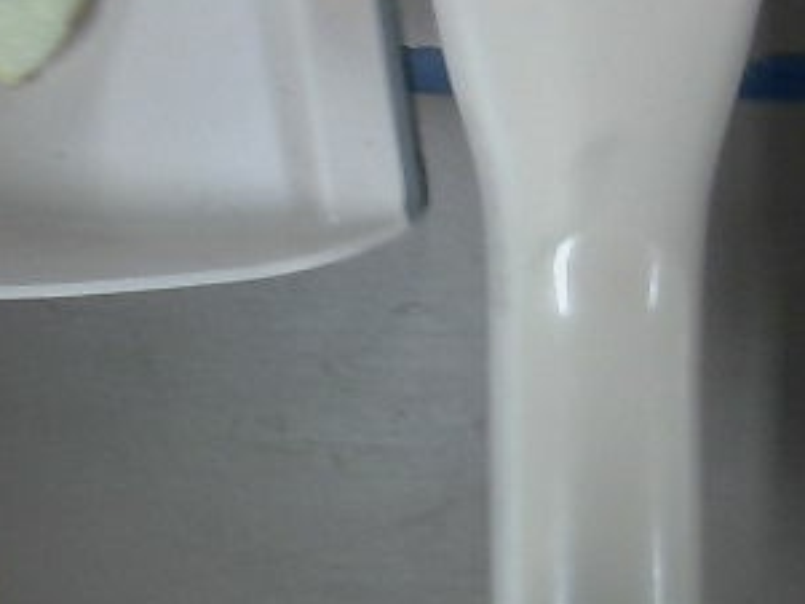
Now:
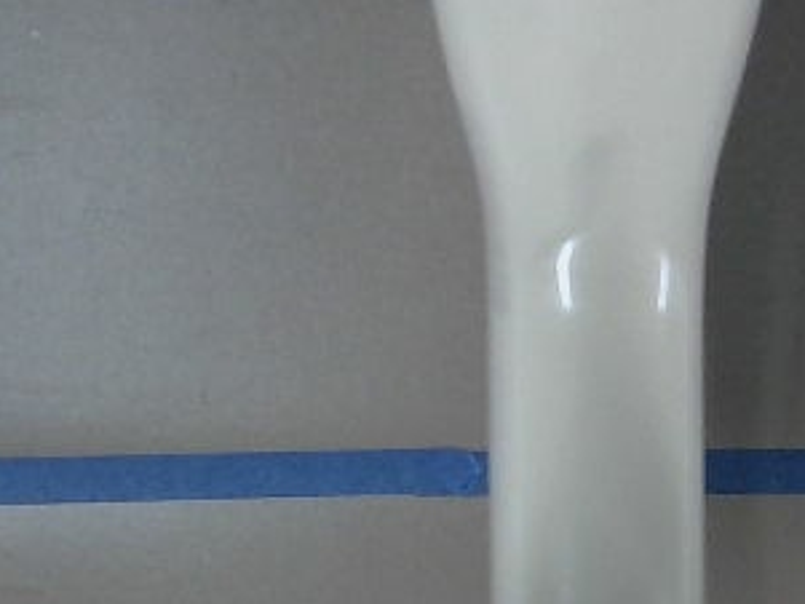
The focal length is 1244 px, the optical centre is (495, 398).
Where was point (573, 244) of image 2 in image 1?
moved
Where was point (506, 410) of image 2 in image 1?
moved
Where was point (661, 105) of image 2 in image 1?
moved
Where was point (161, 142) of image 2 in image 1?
out of view
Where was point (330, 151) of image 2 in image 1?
out of view
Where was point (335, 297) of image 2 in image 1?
out of view
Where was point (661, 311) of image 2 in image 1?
moved
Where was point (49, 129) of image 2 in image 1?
out of view
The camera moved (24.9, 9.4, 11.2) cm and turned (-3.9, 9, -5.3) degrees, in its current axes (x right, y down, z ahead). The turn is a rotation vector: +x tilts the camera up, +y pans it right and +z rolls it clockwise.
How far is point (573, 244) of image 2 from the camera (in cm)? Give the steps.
Match in image 1: it moved, so can't triangulate
Depth ≈ 12.8 cm
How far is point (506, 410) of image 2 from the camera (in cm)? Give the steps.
Match in image 1: it moved, so can't triangulate
Depth ≈ 13.2 cm
